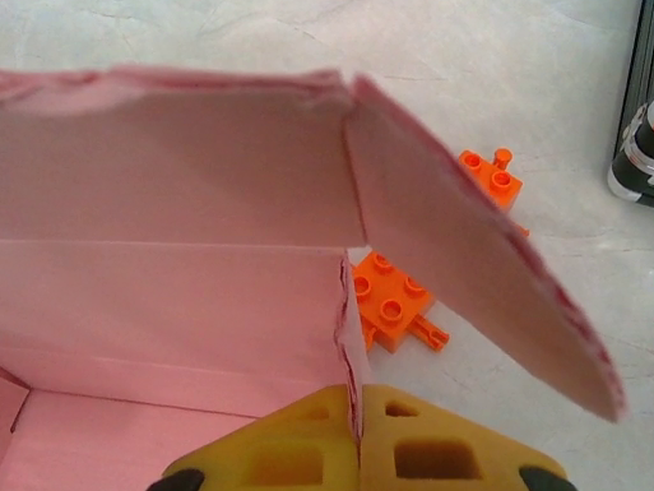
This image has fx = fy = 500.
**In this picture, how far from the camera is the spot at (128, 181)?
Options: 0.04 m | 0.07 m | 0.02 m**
0.07 m

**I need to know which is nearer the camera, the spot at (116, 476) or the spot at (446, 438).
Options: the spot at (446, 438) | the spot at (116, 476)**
the spot at (446, 438)

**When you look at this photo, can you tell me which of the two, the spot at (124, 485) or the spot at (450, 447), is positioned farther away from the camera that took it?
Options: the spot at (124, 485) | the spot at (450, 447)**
the spot at (124, 485)

